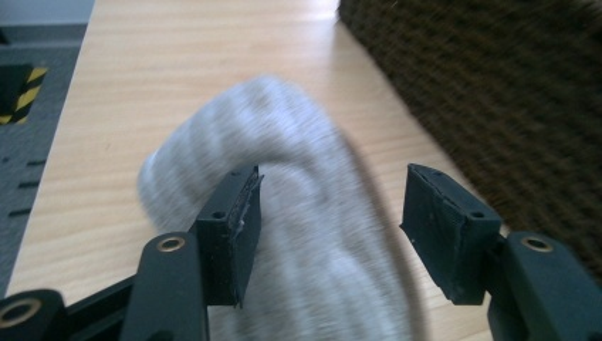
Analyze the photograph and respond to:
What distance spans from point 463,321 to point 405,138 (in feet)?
0.457

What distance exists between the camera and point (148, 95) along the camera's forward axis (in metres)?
0.256

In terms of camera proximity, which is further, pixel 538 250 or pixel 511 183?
pixel 511 183

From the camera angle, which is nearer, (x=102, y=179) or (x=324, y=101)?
(x=102, y=179)

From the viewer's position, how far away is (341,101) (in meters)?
0.275

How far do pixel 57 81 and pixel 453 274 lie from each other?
1473 millimetres

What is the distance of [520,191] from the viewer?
196mm

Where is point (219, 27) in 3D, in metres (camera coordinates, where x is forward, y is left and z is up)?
(0.339, 0.089, 0.157)

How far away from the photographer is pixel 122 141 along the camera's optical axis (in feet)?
0.728

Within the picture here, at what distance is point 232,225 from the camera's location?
0.237ft

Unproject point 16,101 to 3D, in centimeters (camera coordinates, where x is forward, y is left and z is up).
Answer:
(105.8, 98.3, 23.6)

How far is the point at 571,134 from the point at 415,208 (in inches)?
5.34

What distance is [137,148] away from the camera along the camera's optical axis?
21.9 cm

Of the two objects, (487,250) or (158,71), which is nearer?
(487,250)

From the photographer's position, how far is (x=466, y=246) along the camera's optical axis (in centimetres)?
7.1

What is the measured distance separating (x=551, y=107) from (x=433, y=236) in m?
0.146

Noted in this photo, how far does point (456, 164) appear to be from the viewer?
237 millimetres
